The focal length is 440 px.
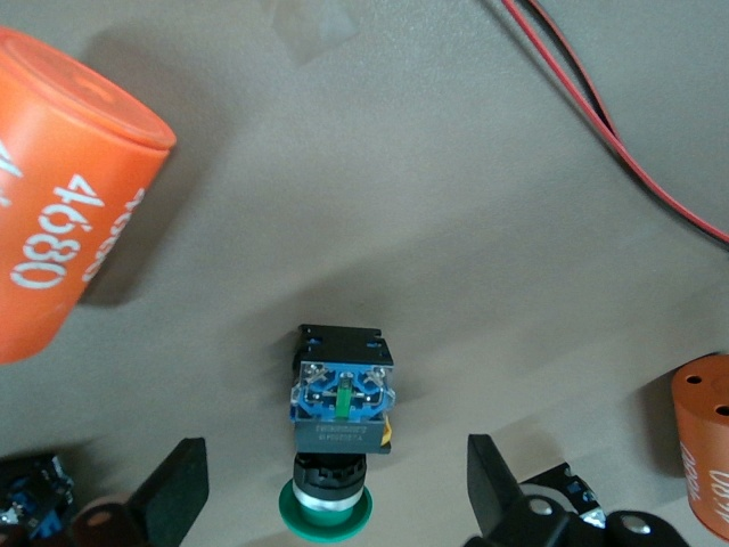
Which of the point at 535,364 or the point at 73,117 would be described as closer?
the point at 73,117

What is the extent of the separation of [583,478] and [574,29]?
0.207 m

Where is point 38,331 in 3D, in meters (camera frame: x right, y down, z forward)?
(-0.097, 0.015, 0.128)

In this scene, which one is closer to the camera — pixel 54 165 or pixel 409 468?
pixel 54 165

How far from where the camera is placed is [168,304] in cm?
16.4

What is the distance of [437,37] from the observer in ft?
0.474

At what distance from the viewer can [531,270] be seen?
17.9 cm

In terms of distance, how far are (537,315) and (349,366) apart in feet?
0.285

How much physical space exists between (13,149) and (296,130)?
0.254 ft

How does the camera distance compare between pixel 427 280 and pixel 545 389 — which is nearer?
pixel 427 280

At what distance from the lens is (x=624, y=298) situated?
190 millimetres

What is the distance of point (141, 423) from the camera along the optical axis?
17.9cm

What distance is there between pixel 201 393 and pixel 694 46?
0.226m

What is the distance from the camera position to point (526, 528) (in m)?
0.096

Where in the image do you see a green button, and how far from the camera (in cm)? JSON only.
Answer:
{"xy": [338, 440], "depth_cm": 16.1}

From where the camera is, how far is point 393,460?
0.205 m

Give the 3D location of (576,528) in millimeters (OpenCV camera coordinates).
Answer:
(48, 58, 101)

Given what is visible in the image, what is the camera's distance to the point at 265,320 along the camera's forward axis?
17.1 centimetres
